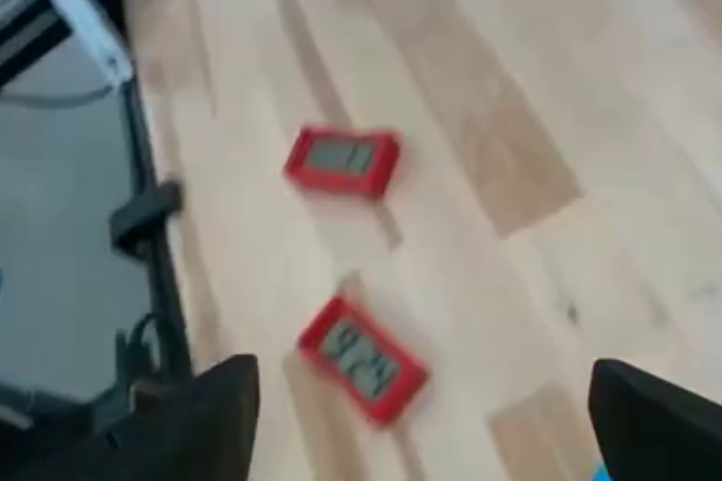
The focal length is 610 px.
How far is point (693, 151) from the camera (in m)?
0.275
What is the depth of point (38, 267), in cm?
185.2
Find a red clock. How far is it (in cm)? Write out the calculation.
Pixel: (346, 343)
Edge pixels: (340, 383), (386, 334)
Span in the image = sqrt((386 - 340)^2 + (383 - 334)^2) = 67 px
Physical span: about 3.2 cm
Depth = focal length * physical span / span in the image = 610 * 3.2 / 67 = 29.1 cm
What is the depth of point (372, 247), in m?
0.330
